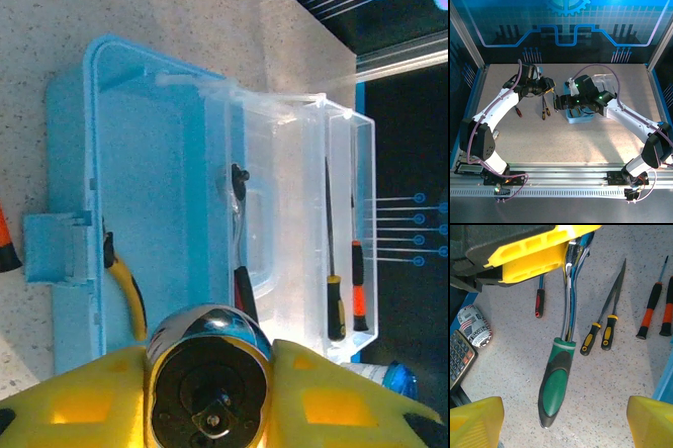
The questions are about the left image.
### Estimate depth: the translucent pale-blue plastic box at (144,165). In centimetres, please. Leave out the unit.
34.5

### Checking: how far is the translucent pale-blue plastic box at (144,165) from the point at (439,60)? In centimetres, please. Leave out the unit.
60.4

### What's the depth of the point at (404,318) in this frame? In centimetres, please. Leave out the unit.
71.0

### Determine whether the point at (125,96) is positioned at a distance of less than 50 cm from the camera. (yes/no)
yes

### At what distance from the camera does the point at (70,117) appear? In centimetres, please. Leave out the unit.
24.3

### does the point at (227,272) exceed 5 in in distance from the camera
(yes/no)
yes

